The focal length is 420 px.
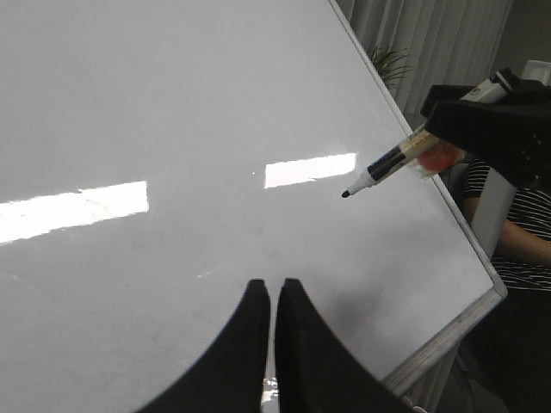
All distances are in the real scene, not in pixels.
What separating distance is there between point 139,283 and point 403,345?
257mm

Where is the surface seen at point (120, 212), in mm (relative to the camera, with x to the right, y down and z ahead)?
(-104, 16, 286)

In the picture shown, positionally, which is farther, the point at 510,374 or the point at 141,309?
the point at 510,374

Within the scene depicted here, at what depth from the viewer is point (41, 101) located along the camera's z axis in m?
0.285

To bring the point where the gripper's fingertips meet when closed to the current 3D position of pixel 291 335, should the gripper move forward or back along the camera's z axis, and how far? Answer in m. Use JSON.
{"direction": "back", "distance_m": 0.033}

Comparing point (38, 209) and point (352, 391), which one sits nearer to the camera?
point (352, 391)

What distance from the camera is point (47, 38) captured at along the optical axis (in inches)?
12.17

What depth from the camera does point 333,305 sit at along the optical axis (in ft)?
1.205

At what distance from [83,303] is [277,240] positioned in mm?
162

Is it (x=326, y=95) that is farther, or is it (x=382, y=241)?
(x=326, y=95)

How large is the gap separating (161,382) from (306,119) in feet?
1.010

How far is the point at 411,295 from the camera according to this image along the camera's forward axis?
1.454ft

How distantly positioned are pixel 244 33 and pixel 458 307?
393 millimetres

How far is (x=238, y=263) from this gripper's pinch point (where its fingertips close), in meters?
0.212

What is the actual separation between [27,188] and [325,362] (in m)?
0.243

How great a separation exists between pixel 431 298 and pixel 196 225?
0.939 ft

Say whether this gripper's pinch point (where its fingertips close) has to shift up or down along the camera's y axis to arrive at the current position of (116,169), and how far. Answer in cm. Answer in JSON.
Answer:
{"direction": "up", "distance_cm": 4.7}

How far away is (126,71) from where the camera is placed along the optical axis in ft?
1.119

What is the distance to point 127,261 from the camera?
274 mm

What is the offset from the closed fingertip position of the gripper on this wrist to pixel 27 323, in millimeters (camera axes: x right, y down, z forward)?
(-131, 38, 110)

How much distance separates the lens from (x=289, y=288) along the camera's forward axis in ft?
0.344

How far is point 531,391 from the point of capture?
0.989m

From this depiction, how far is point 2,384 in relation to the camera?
0.209 metres

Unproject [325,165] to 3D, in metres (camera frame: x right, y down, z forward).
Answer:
(0.053, -0.025, 0.455)

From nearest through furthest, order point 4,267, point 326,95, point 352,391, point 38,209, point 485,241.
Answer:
point 352,391, point 4,267, point 38,209, point 326,95, point 485,241

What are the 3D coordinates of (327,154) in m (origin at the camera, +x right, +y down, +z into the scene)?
(0.057, -0.038, 0.467)

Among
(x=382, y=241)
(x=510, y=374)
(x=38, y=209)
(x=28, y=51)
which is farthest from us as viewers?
(x=510, y=374)
